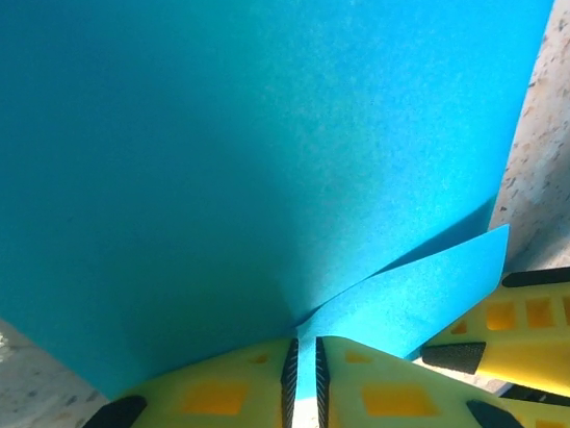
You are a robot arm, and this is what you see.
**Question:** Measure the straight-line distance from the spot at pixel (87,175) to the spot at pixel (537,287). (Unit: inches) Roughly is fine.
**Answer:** I get 6 in.

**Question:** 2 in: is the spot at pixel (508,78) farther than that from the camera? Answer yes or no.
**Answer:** yes

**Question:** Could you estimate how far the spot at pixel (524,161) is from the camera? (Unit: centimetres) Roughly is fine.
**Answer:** It's about 11 cm away.

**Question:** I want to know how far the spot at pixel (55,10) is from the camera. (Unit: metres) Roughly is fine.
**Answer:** It's roughly 0.04 m from the lens.

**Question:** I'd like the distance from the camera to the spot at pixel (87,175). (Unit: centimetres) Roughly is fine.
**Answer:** 5 cm from the camera.

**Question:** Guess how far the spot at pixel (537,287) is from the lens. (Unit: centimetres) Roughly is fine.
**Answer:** Estimated at 13 cm.

